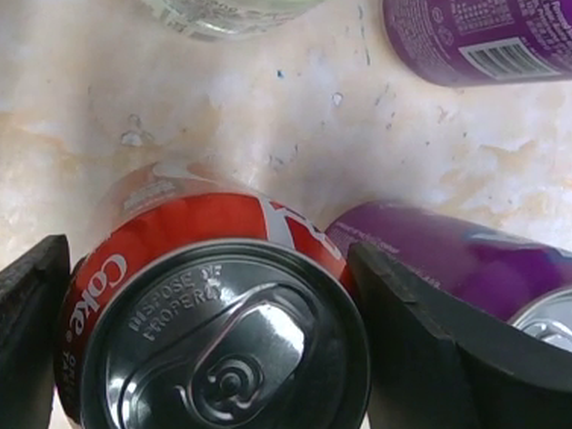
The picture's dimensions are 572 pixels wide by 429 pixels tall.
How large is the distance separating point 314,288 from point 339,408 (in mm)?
24

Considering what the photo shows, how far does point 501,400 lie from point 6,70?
19.7 centimetres

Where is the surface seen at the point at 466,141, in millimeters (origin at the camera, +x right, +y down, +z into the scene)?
(78, -32, 264)

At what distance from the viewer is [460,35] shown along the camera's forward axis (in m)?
0.194

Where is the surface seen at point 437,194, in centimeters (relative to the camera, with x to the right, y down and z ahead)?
(6.5, -0.9, 26.4)

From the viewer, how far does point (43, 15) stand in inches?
8.11

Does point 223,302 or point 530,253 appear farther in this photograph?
point 530,253

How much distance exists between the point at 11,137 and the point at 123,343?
0.453 ft

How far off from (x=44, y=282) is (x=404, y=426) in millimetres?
76

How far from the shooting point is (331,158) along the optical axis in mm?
247

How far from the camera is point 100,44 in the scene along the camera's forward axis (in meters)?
0.213

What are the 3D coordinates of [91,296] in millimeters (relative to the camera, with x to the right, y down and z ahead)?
(-36, 15, 108)

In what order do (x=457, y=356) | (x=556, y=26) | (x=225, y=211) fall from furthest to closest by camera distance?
(x=556, y=26)
(x=225, y=211)
(x=457, y=356)

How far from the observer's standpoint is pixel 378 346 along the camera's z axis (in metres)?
0.130

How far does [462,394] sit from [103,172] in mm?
169

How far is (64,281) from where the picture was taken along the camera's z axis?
133 mm

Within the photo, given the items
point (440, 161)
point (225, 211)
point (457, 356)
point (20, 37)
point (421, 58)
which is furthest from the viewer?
point (440, 161)

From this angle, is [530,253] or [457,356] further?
[530,253]

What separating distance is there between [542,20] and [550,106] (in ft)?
0.408

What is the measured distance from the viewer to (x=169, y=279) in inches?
4.08

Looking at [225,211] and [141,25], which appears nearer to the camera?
[225,211]

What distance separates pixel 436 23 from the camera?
0.666 feet

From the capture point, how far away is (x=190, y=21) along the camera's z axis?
0.176 metres
